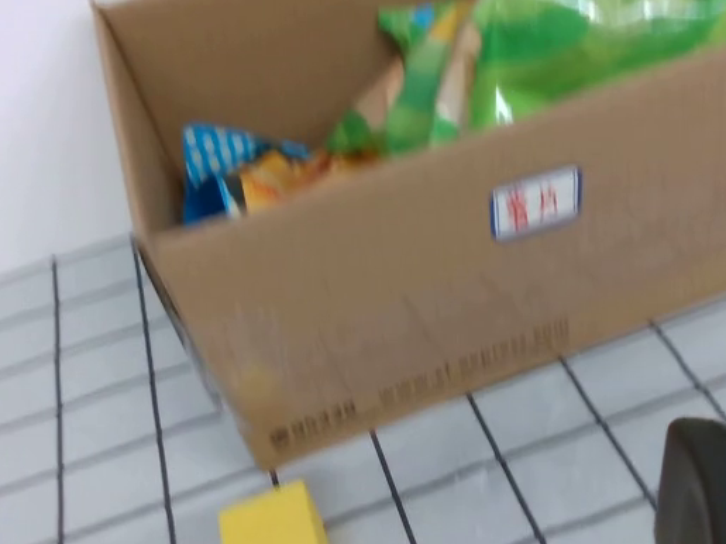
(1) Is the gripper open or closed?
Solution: can't tell from this view
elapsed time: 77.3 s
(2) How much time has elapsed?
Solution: 77.3 s
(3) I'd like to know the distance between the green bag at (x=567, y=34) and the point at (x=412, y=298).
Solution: 12.5 centimetres.
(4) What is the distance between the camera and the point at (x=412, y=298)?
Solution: 34.0 centimetres.
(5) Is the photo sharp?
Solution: No, the photo is blurry.
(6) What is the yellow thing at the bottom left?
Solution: a small yellow block-like object
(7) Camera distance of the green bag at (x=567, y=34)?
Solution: 34.6 centimetres.
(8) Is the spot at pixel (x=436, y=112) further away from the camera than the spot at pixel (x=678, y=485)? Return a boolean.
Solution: True
